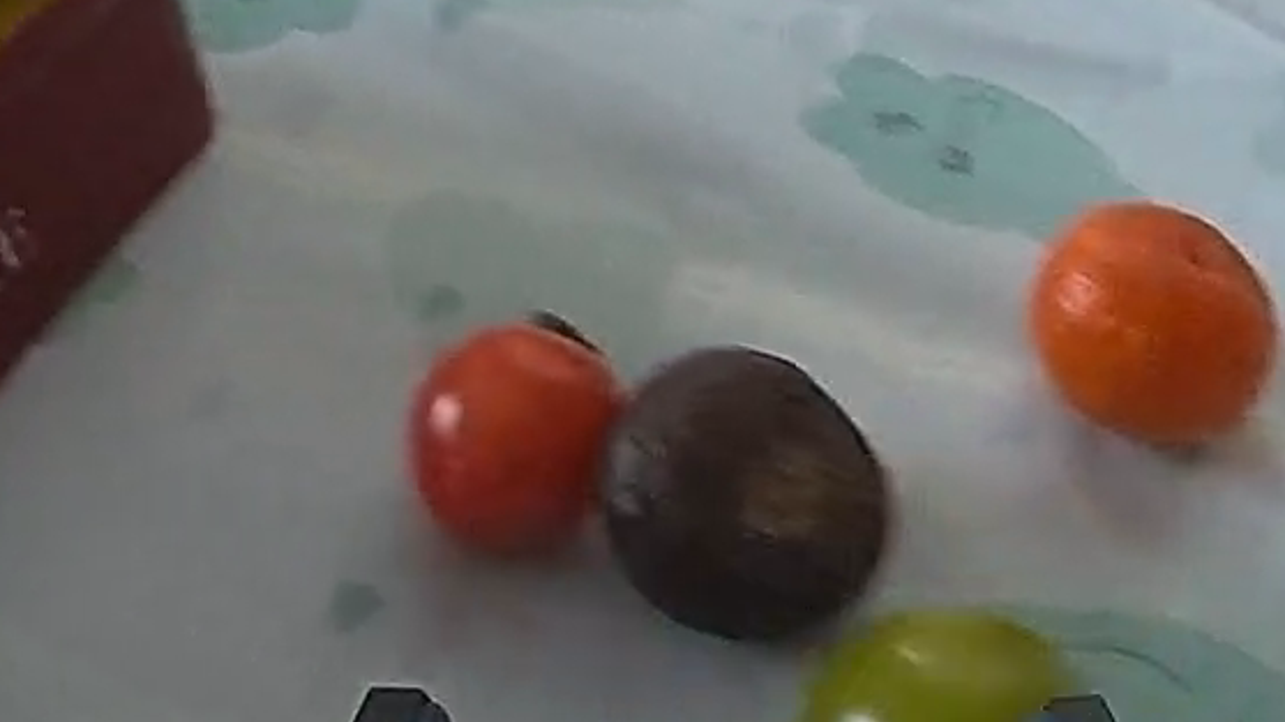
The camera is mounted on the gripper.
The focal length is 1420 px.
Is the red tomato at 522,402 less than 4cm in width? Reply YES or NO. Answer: YES
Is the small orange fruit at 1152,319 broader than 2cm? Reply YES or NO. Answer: YES
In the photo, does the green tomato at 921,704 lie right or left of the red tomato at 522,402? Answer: right
